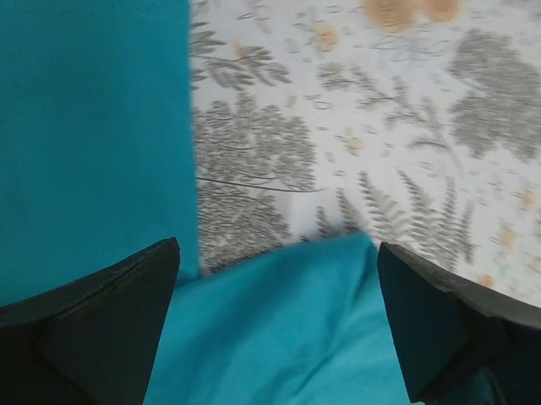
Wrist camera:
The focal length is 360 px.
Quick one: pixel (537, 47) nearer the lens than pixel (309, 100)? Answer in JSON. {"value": false}
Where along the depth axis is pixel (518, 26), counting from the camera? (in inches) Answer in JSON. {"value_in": 10.2}
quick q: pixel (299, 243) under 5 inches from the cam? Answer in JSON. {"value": false}
